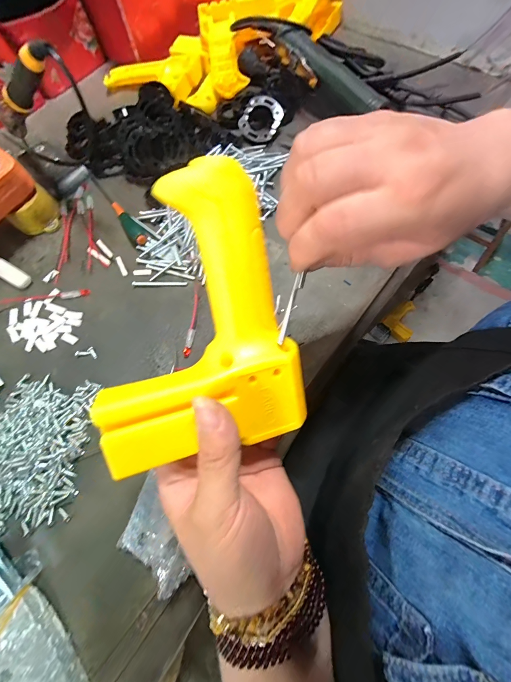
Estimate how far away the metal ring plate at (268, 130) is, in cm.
39.2
